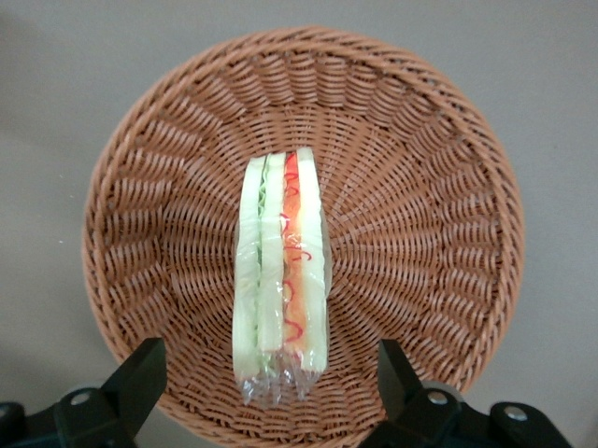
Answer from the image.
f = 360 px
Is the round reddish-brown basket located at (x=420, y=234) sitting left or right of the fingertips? right
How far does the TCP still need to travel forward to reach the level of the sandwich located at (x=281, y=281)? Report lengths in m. 0.027
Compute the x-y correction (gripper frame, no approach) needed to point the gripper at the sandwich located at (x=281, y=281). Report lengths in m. 0.002 right, 0.021 up
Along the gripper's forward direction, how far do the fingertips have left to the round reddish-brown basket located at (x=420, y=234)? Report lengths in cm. 12.2
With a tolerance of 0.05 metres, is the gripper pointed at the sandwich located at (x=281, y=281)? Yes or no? Yes
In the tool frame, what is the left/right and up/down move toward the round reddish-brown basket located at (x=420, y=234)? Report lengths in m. 0.105 right, 0.028 up
